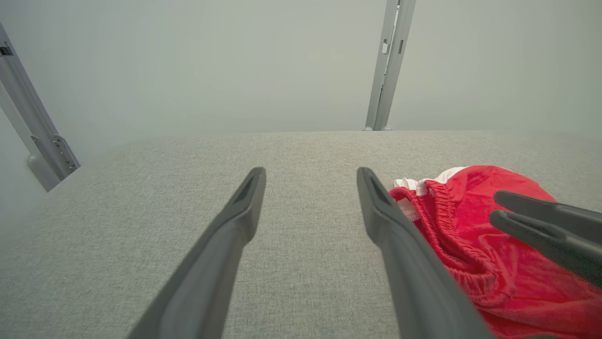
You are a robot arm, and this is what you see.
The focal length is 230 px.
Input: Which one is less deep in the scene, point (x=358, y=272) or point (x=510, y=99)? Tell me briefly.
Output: Point (x=358, y=272), it seems.
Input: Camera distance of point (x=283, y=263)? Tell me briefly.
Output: Approximately 8 in.
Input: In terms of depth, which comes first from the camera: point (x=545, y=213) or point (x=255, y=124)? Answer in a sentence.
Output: Point (x=545, y=213) is closer to the camera.
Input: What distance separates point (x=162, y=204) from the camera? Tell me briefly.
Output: Depth: 10 in.
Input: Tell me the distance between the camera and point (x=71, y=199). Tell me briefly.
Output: Somewhere near 11 in.
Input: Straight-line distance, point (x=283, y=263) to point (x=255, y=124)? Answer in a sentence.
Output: The distance is about 23 in.
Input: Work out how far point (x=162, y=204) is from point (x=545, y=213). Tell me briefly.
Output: Best guess: 13 in.
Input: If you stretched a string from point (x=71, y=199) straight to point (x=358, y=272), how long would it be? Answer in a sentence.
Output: My estimate is 14 in.
